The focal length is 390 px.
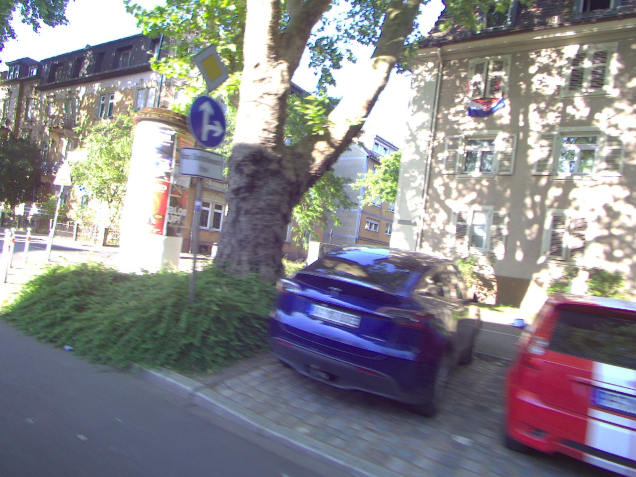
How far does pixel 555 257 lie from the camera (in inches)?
561

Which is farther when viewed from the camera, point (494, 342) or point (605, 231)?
point (605, 231)

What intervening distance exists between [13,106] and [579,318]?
46.7 meters

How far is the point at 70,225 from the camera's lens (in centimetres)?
2593

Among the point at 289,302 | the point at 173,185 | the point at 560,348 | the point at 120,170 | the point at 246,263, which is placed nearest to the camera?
the point at 560,348

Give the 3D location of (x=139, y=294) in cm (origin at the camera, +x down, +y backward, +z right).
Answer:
(76, -541, -250)

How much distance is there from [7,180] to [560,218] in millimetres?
35194

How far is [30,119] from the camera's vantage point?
3522 centimetres

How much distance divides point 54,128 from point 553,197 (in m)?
34.2

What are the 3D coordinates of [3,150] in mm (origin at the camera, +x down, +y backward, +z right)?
(-6540, -29901, -24301)

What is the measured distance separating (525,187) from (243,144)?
12.6 m

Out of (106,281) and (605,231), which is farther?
(605,231)

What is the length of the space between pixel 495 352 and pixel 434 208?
997 cm

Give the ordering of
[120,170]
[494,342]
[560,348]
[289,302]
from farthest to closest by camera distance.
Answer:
[120,170], [494,342], [289,302], [560,348]

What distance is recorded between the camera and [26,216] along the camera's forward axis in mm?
30733

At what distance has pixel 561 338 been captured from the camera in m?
3.18

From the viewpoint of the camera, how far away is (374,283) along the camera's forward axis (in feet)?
12.2

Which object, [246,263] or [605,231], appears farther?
[605,231]

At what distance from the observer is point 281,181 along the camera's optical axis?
655 centimetres

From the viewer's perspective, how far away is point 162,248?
921 centimetres

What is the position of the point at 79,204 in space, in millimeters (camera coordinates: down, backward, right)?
(-2157, -25693, -15837)

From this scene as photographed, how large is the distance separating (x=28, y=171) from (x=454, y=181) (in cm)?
3126

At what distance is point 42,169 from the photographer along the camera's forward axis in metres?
31.6
